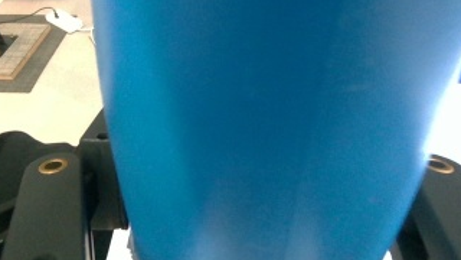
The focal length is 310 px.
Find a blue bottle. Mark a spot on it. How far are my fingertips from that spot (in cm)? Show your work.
Where the fingertips would meet: at (221, 107), depth ≈ 11.2 cm
Blue bottle: at (287, 26), depth ≈ 3.8 cm
Ahead = object depth − fingertip depth = 3.8 − 11.2 = -7.4 cm
Right of the fingertips ≈ 0.2 cm
Down from the fingertips ≈ -1.4 cm
Total distance = √(ahead² + right² + down²) = √((-7.4)² + 0.2² + (-1.4)²) = 7.5 cm
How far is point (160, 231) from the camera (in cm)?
6.3
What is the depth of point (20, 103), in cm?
127.7
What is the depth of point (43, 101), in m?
1.281
